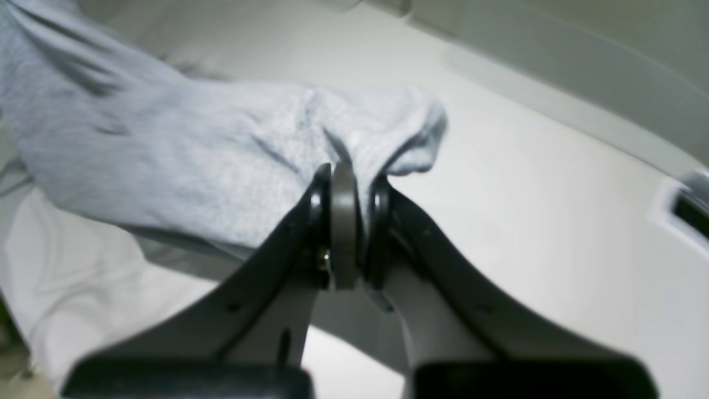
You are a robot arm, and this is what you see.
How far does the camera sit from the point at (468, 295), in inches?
Around 2.4 in.
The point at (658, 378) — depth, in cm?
Roughly 32.0 cm.
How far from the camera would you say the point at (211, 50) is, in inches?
20.6 in.
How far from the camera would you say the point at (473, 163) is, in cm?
Estimated at 43.6 cm.
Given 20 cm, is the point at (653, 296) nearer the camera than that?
no
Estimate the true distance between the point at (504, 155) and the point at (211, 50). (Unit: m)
About 0.512 m apart.
